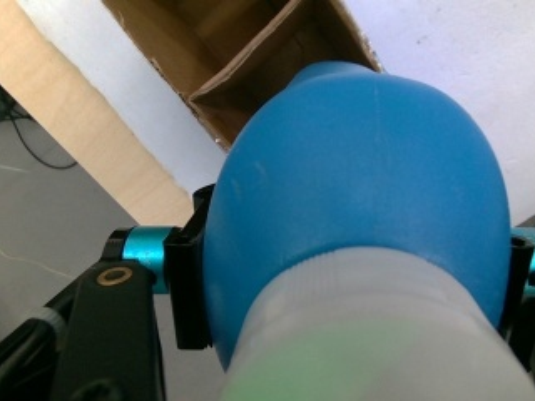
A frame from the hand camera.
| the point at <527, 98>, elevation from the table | 0.0 cm |
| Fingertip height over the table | 27.4 cm |
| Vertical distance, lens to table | 37.9 cm |
